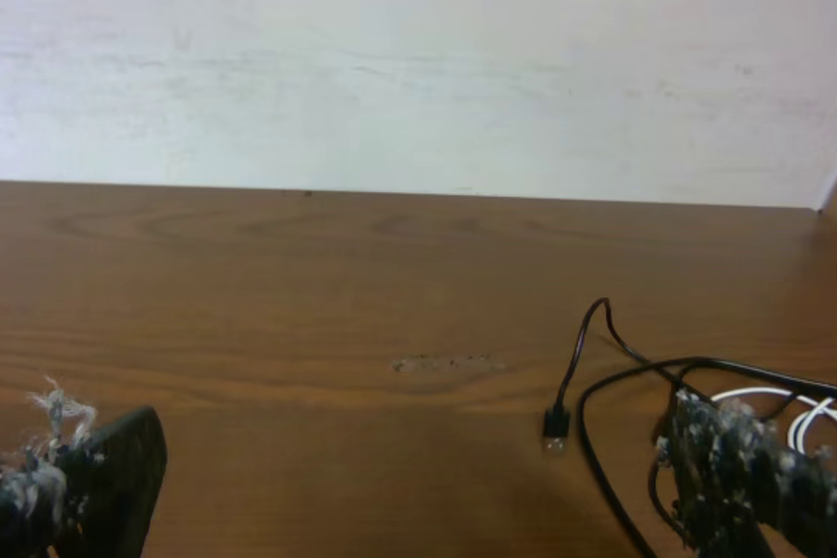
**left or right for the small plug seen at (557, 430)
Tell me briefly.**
Should be right.

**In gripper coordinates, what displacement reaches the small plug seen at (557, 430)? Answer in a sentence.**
You'd move 9.3 cm right, 14.7 cm down and 17.5 cm forward.

